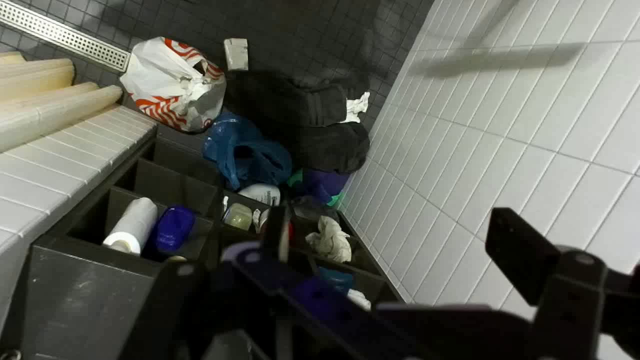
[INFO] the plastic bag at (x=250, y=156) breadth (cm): 32.8
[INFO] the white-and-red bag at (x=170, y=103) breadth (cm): 35.1
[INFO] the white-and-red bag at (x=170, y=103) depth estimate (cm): 123.8
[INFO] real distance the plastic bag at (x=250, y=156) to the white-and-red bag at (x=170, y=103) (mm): 320
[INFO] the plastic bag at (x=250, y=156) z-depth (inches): 52.0
